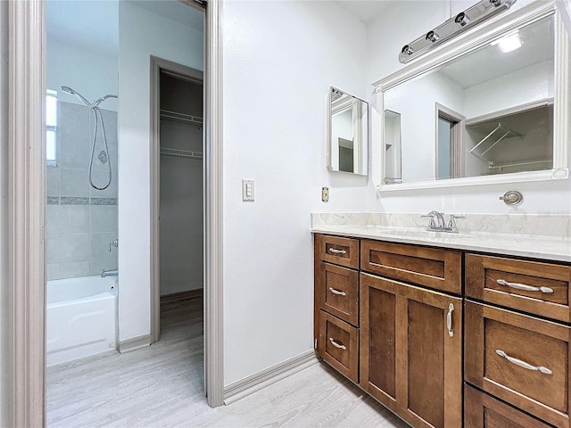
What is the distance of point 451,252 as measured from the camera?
1006 mm

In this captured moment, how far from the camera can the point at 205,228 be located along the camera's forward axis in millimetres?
1394

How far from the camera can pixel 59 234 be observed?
238 centimetres

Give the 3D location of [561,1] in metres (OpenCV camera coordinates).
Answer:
(0.77, -0.59, 0.72)

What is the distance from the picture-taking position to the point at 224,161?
1400 millimetres

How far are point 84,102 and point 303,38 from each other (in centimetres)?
223

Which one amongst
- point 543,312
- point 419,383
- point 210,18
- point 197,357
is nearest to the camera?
point 543,312

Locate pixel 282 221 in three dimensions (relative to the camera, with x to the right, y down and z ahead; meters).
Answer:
(-0.02, 0.05, 1.62)

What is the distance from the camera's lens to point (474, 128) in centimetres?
154

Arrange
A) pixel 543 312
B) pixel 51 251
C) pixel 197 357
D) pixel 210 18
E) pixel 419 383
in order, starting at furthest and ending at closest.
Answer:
pixel 51 251 > pixel 197 357 > pixel 210 18 > pixel 419 383 > pixel 543 312

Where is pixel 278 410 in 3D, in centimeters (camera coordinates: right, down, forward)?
(-3, 101, 132)

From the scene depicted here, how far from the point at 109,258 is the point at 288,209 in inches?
81.3

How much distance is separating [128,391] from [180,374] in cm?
28

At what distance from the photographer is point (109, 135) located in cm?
261

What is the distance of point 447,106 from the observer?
65.4 inches

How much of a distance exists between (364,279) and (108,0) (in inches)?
110

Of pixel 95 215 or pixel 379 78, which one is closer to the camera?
pixel 379 78

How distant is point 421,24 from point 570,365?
2.01 metres

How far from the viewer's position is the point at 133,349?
6.28 ft

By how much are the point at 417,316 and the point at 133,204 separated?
2.03 m

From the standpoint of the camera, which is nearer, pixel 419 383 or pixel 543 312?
pixel 543 312

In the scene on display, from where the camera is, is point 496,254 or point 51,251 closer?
point 496,254

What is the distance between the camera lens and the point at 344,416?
1.28 m
